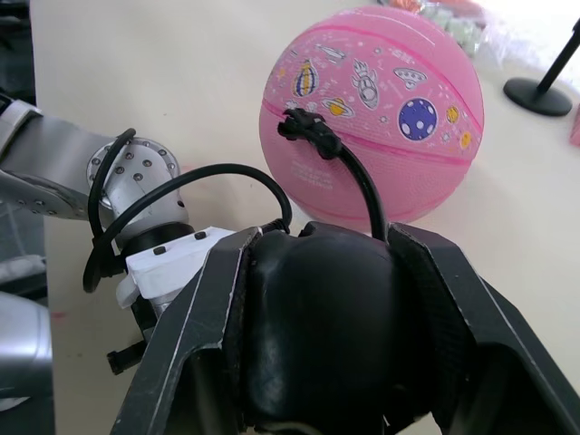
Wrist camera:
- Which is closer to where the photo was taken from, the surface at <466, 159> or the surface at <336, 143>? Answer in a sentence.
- The surface at <336, 143> is closer to the camera.
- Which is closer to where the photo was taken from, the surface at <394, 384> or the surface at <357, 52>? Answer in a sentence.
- The surface at <394, 384> is closer to the camera.
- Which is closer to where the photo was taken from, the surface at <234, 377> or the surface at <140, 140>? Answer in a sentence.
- The surface at <234, 377> is closer to the camera.
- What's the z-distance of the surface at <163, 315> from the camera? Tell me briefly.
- Approximately 0.063 m.
